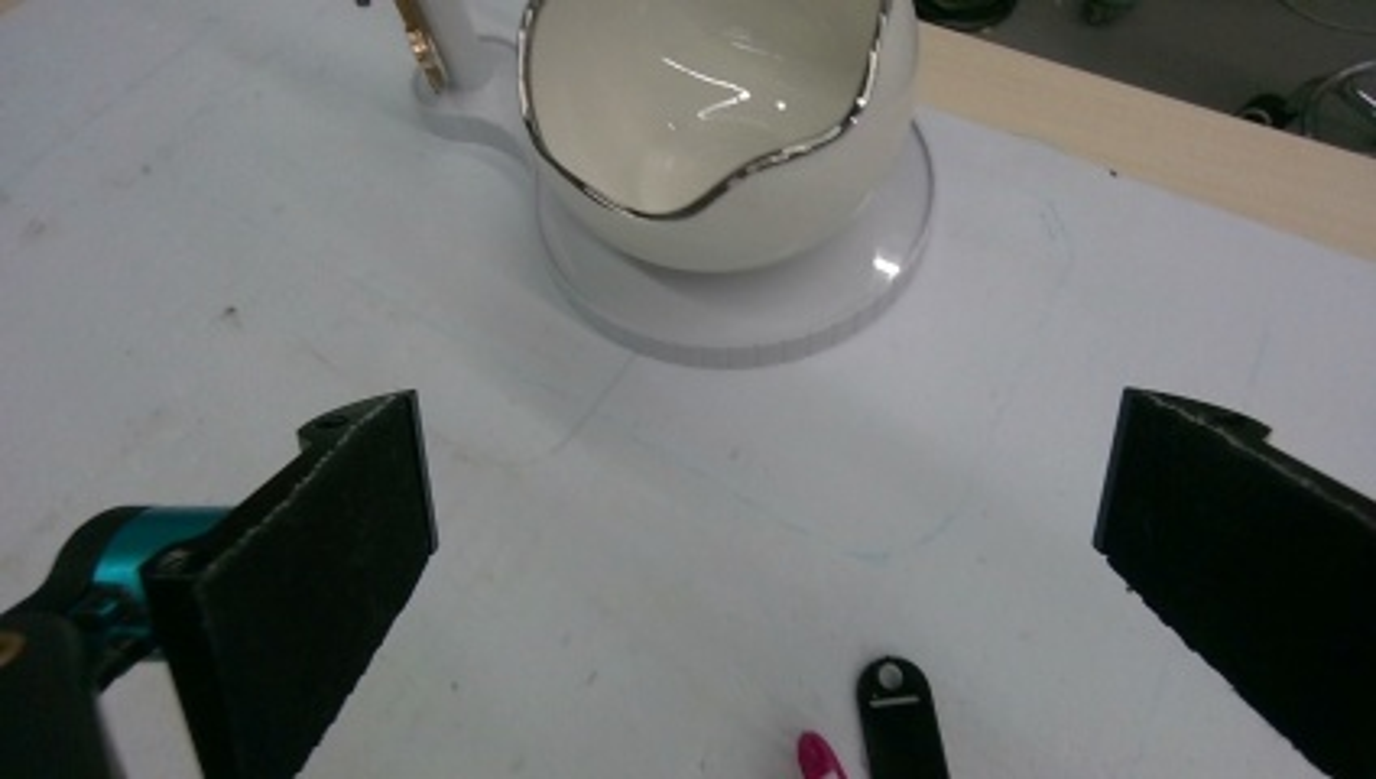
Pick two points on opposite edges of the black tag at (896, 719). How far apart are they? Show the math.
True span ≈ 2.2 cm
Edges: (860, 726), (937, 713)
Apparent span = √((937 − 860)² + (726 − 713)²) = 78 px
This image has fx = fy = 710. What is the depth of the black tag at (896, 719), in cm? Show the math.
Depth = focal length × true span / apparent span = 710 × 2.2 / 78 = 20.0 cm
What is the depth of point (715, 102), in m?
0.288
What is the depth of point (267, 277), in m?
0.309
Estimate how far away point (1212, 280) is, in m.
0.268
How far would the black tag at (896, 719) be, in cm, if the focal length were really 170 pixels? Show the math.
Depth = focal length × true span / apparent span = 170 × 2.2 / 78 = 4.8 cm
